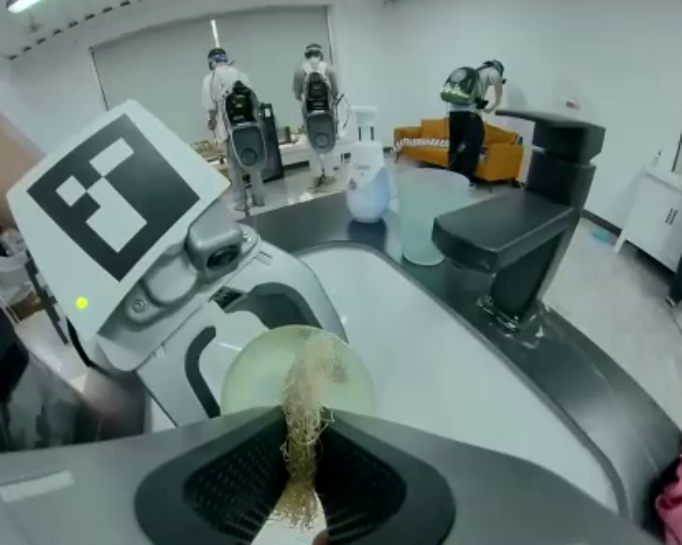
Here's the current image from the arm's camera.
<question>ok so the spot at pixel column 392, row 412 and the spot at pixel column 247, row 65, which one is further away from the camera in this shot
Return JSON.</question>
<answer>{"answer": "spot at pixel column 247, row 65"}</answer>
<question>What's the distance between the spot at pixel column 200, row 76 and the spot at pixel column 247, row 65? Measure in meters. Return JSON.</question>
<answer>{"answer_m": 0.73}</answer>
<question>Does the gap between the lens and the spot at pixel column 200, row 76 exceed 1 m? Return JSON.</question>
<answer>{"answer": true}</answer>
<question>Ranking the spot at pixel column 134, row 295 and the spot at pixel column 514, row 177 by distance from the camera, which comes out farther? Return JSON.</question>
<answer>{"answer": "spot at pixel column 514, row 177"}</answer>
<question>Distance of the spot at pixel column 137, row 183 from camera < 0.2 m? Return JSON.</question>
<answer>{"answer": true}</answer>
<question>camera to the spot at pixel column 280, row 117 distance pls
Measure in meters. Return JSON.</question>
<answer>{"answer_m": 3.65}</answer>
